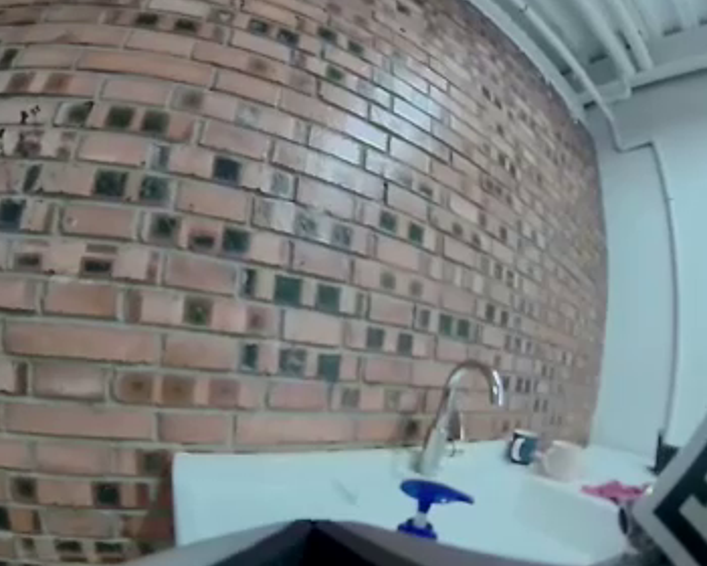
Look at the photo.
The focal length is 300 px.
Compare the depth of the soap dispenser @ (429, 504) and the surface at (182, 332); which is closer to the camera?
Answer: the soap dispenser @ (429, 504)
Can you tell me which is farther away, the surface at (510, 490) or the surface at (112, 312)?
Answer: the surface at (510, 490)
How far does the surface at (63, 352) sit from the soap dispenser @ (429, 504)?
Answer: approximately 19.1 inches
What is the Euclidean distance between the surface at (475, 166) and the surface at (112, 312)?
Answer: approximately 35.4 inches
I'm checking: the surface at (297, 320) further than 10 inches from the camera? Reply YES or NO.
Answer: YES
